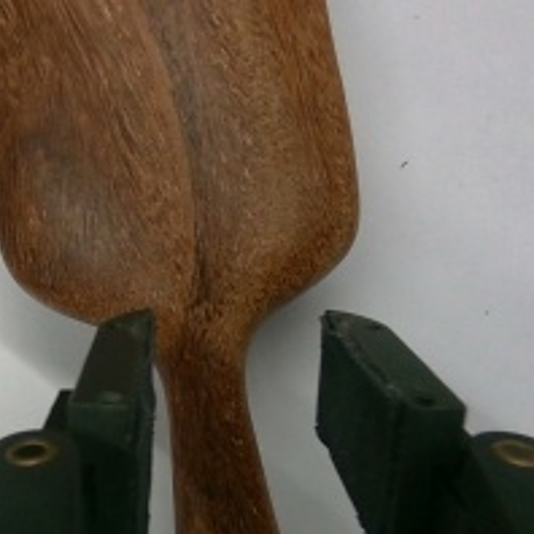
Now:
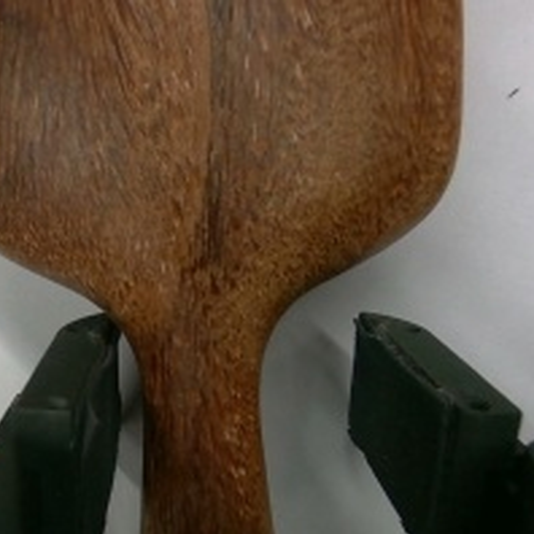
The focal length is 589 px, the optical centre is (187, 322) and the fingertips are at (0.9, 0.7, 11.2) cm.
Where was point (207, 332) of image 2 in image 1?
[206, 347]
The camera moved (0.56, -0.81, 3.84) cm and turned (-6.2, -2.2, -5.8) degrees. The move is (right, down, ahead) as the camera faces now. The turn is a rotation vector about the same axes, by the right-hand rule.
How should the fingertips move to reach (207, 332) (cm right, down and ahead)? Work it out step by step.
Same point in image 1: (206, 347)
Lens distortion: small
Corrected for the turn = (206, 347) rotated by (6.2, 2.2, 5.8) degrees = (229, 286)
Disparity in y = 286 - 332 = -46 px
Pixels from centre = 286 - 322 = -36 px
Depth = (focal length * move down - pixels from centre * move ahead) / disparity = (589 * (-0.81) - (-36) * 3.84) / (-46) = (-477.09 - (-138.24)) / (-46) = -338.85 / (-46) = 7.4 cm
Right of the camera = (x - centre x) * depth / focal length = (207 - 187) * 7.4 / 589 = 0.3 cm
Down from the camera = (y - centre y) * depth / focal length = (332 - 322) * 7.4 / 589 = 0.1 cm
From the fingertips = (right, down, depth) - fingertips = (0.3, 0.1, 7.4) - (0.9, 0.7, 11.2) = (-0.6, -0.6, -3.8) cm
Would the fingertips close on that exact spot? maybe
